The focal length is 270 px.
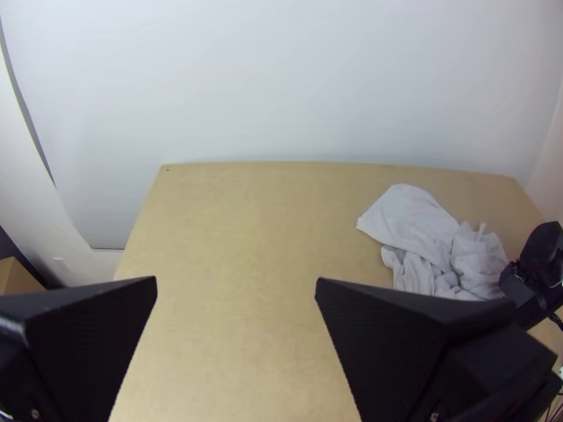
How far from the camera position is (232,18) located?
0.437 m

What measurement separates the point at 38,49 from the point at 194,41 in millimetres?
415

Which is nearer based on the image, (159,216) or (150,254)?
(150,254)

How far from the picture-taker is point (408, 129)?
657 mm

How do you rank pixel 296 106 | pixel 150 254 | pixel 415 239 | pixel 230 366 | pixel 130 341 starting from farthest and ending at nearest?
1. pixel 296 106
2. pixel 415 239
3. pixel 150 254
4. pixel 230 366
5. pixel 130 341

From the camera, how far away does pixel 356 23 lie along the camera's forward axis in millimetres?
463

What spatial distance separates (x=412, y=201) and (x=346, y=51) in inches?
13.99

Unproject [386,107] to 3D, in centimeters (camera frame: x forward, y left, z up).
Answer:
(61.0, -27.2, 25.6)

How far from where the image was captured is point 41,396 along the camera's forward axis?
0.091 ft

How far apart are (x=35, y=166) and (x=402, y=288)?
1.032m

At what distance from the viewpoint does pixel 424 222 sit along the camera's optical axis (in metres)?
0.520

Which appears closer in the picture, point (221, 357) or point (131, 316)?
point (131, 316)

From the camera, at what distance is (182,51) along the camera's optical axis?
469 millimetres

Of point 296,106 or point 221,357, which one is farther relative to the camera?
point 296,106

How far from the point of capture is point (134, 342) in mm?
75

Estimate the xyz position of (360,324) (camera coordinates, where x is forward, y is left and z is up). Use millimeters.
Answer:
(78, -26, -35)

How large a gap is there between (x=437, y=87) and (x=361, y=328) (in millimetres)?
728

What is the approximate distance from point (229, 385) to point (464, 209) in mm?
650

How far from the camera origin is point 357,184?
622 millimetres

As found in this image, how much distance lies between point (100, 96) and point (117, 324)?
653mm

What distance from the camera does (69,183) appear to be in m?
0.653

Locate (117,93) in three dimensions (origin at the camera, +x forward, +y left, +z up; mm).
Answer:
(504, 371, 283)

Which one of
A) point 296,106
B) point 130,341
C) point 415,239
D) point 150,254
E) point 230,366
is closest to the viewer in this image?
point 130,341
